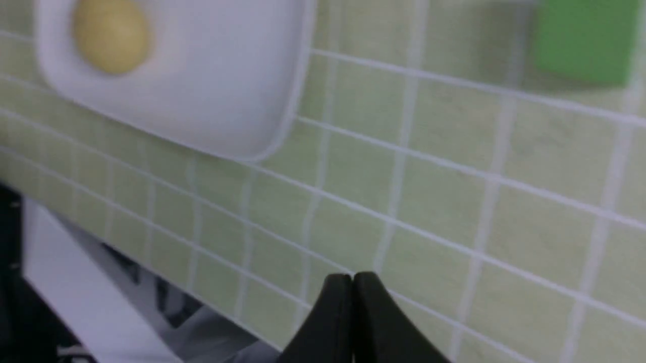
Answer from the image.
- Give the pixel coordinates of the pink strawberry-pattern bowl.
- Pink strawberry-pattern bowl not found.
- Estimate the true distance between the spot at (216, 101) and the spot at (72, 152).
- 17.3 centimetres.
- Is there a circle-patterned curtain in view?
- No.
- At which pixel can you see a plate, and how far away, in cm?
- (211, 75), 30.0 centimetres
